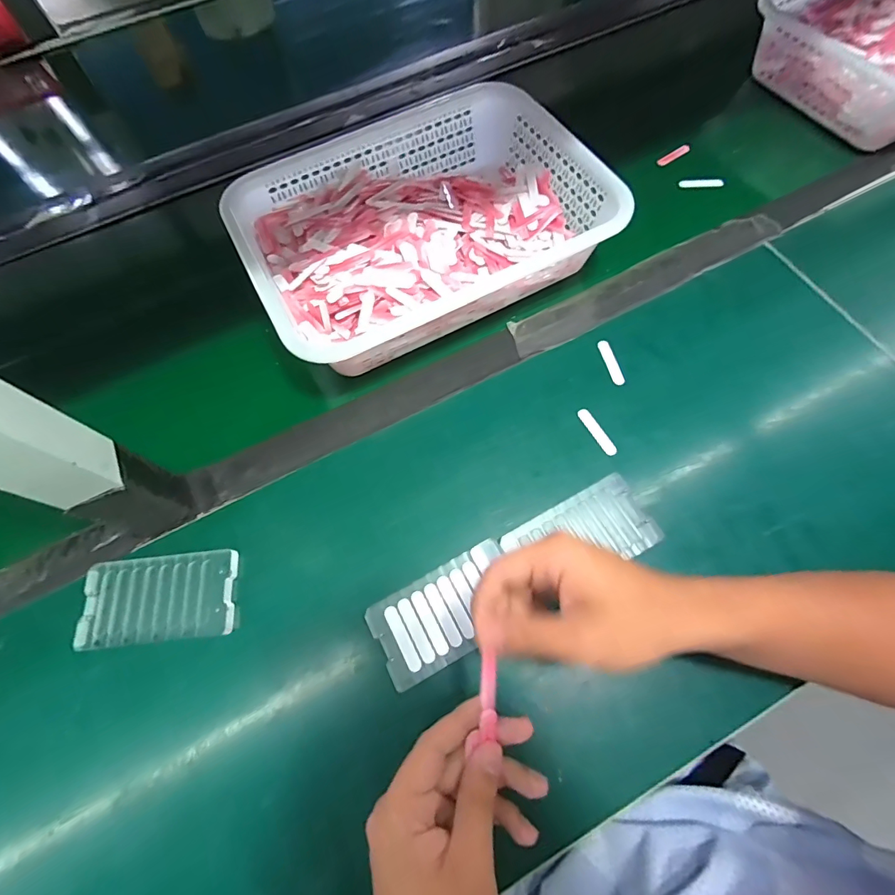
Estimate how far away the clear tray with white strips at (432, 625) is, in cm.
34.6
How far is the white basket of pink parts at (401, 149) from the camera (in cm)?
46.5
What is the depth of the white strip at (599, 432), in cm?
40.6
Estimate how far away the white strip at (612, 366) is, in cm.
43.5
